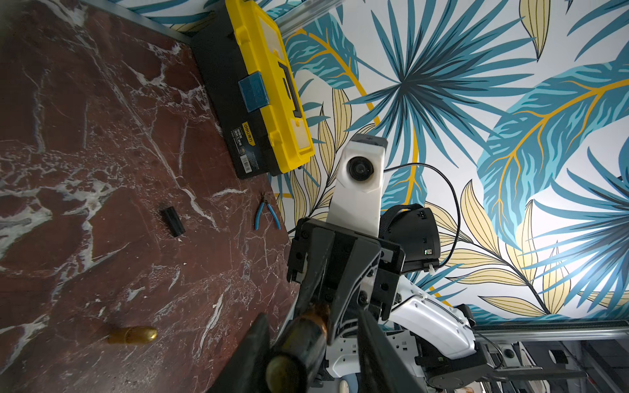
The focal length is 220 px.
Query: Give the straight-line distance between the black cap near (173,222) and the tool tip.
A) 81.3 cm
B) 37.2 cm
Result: B) 37.2 cm
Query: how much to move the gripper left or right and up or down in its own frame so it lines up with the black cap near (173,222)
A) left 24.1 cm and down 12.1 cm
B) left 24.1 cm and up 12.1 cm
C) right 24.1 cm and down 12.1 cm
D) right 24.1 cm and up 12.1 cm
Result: A) left 24.1 cm and down 12.1 cm
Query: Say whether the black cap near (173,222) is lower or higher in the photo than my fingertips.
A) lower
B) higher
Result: B) higher
